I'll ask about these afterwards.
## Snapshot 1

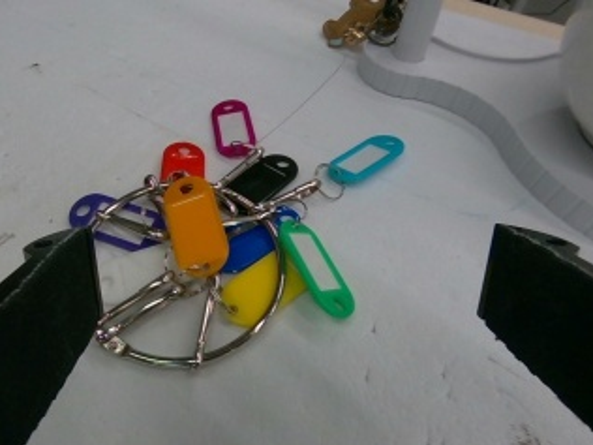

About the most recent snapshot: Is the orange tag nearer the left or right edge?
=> left
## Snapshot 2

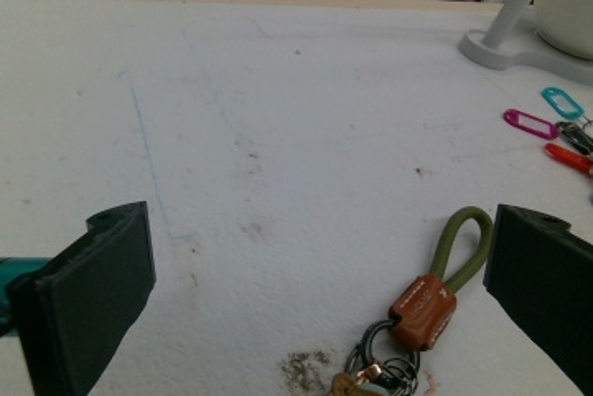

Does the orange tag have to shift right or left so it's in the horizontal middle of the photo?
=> left
